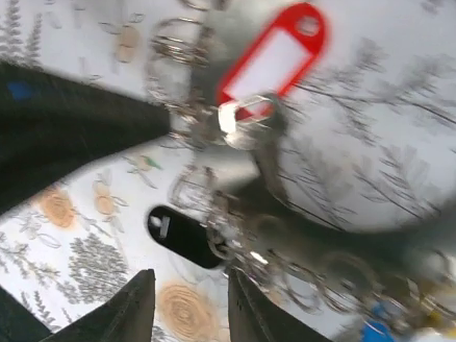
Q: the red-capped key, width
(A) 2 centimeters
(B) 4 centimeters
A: (A)
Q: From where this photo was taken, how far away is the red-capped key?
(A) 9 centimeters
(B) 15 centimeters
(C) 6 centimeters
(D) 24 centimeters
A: (B)
